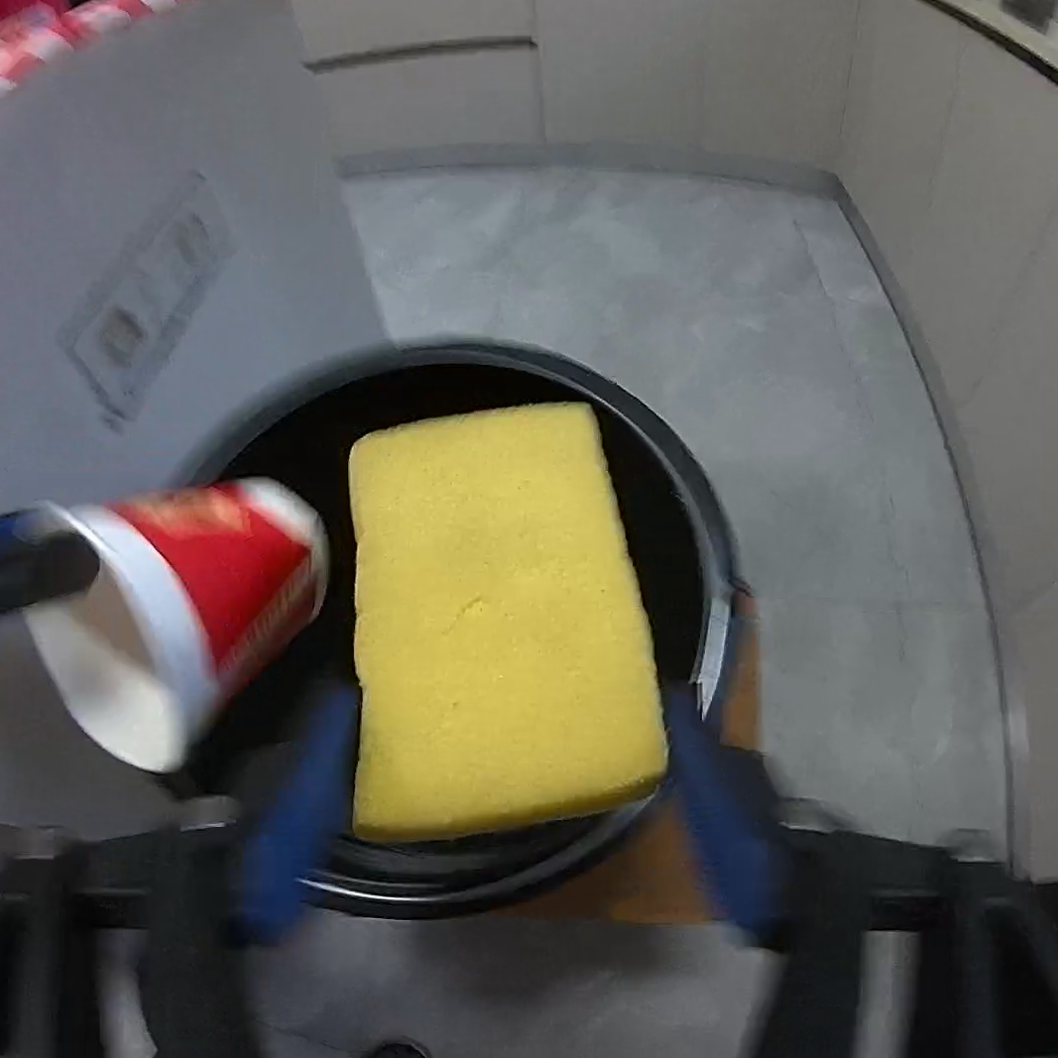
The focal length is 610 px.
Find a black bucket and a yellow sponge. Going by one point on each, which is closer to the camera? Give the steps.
Black bucket: pixel (296, 440), depth: about 28.7 cm
Yellow sponge: pixel (506, 673), depth: about 10.9 cm
Compare the depths: 10.9 < 28.7
Answer: yellow sponge
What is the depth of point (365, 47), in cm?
123.1
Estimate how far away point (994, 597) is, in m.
0.80
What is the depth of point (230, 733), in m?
0.25
